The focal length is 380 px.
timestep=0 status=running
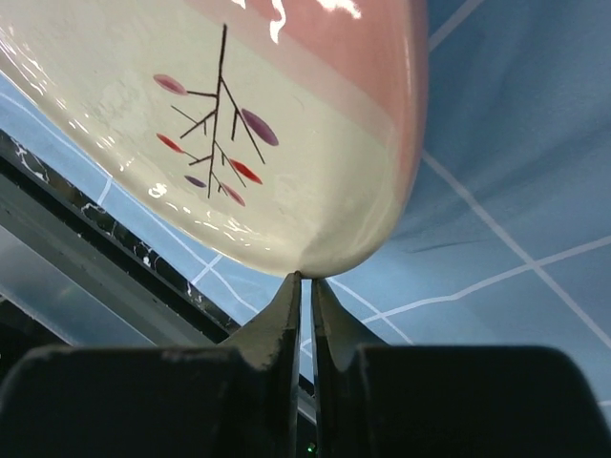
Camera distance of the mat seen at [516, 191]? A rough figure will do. 12cm
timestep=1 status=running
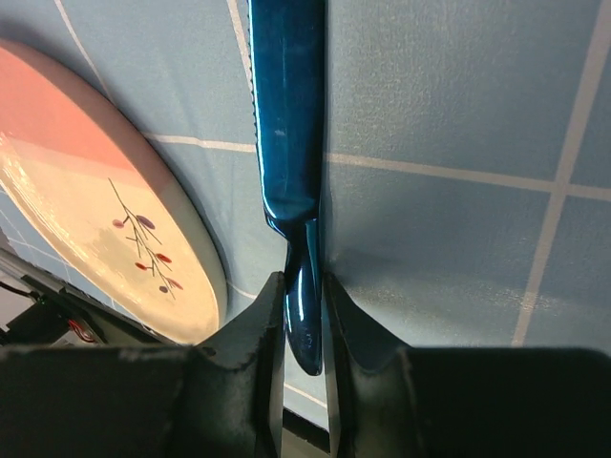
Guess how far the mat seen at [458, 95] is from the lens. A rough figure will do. 8cm
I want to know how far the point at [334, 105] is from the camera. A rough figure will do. 10cm
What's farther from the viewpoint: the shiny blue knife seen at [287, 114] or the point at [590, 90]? The shiny blue knife seen at [287, 114]
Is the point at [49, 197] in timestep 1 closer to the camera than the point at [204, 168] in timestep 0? No
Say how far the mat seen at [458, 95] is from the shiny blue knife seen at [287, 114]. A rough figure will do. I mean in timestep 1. 4cm
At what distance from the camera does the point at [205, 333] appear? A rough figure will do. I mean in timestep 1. 24cm
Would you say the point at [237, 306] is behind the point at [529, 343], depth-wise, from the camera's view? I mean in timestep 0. Yes
